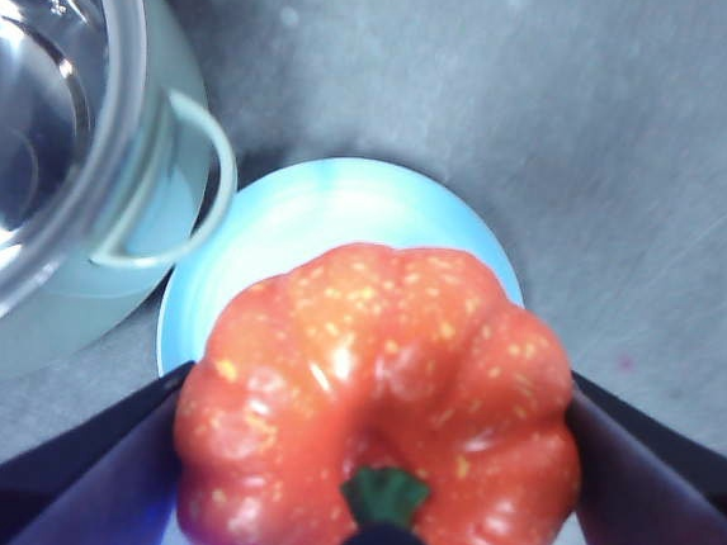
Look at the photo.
Q1. quick q: the spot at x=330, y=535 under 4 cm from the cam? Yes or no?
A1. No.

Q2. dist the spot at x=48, y=64 to the spot at x=277, y=320? Report lengths in cm. Number only.
A2. 29.7

Q3. depth of the pumpkin at x=377, y=401
Report lengths in cm. Number only.
A3. 9.2

Q4. Tell me how far into the scene the spot at x=605, y=270 sits, measured from the camera. Report lengths in cm. Number only.
A4. 35.4

Q5. Who is nearer to the camera, the spot at x=359, y=170 or the spot at x=277, y=320?
A5. spot at x=277, y=320

Q6. the depth at the plate at x=325, y=213? Report lengths in cm. Number only.
A6. 33.8

